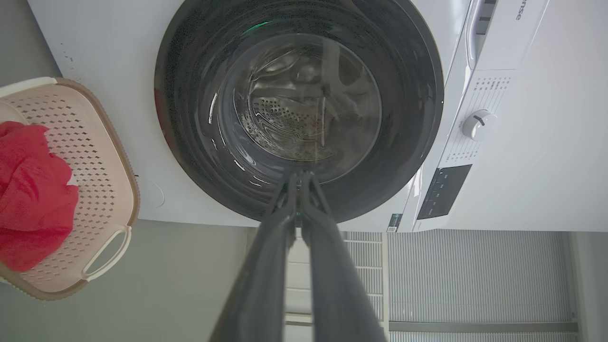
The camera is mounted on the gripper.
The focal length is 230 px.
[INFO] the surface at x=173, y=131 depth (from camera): 43.2 centimeters
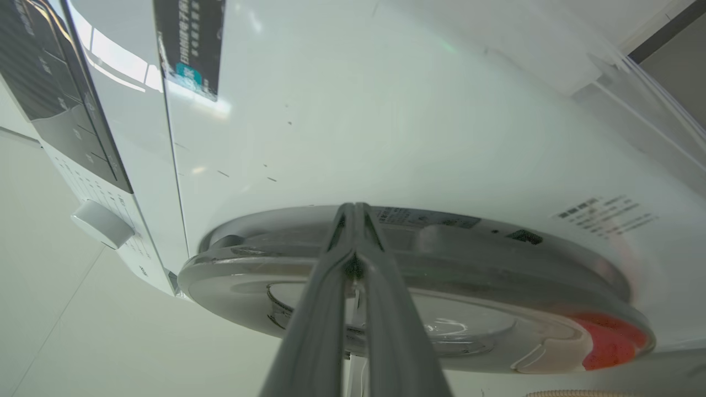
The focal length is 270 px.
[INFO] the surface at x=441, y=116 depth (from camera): 11.8 centimeters
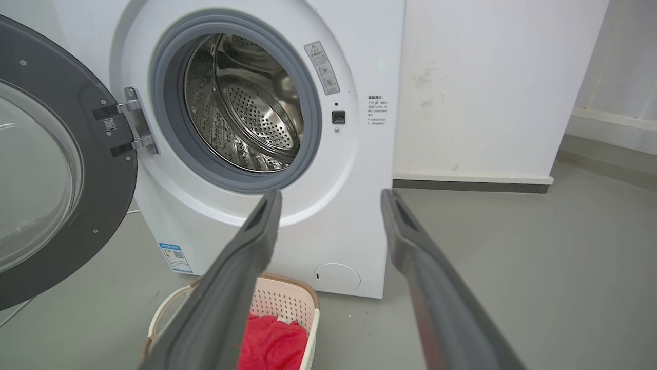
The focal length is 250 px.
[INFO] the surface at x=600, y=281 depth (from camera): 65.8 centimeters
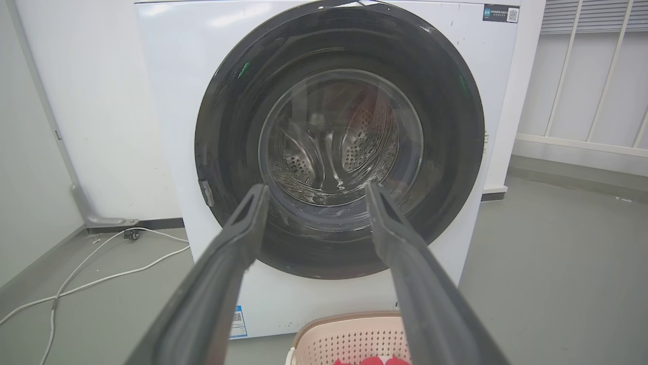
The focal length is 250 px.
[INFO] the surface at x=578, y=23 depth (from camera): 112.0 centimeters
